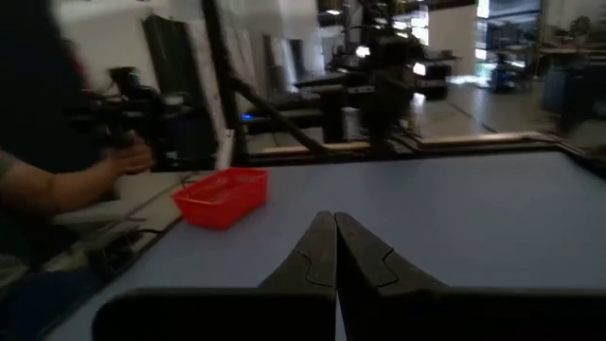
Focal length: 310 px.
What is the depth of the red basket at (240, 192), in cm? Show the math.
Real size ≈ 16.0 cm
Opposite edges: (185, 219), (267, 177)
Size in pixels = √((267 − 185)² + (219 − 177)²) = 92 px
Depth = focal length × real size ÷ size in pixels = 310 × 16.0 ÷ 92 = 53.9 cm
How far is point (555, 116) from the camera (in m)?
3.359
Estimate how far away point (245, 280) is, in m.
0.379
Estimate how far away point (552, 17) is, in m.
3.953
